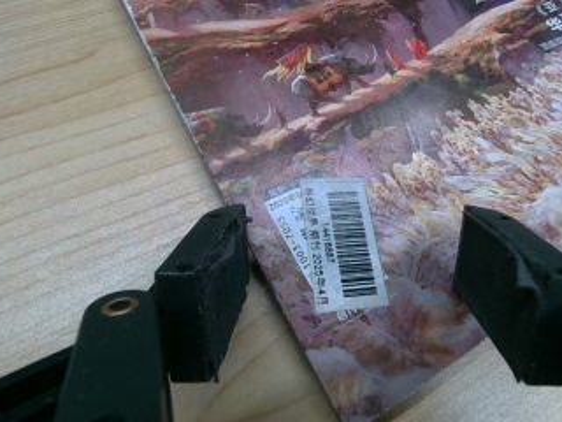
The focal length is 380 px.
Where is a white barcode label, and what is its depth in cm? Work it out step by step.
Pixel: (348, 283)
Opposite edges: (336, 179), (351, 309)
Size in pixels = √((351 - 336)² + (309 - 179)²) = 131 px
Physical size ≈ 3.3 cm
Distance from the camera = focal length · physical size / size in pixels = 380 · 3.3 / 131 = 9.6 cm
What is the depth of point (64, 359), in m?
0.062
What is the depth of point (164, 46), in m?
0.136
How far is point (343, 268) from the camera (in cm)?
9.1
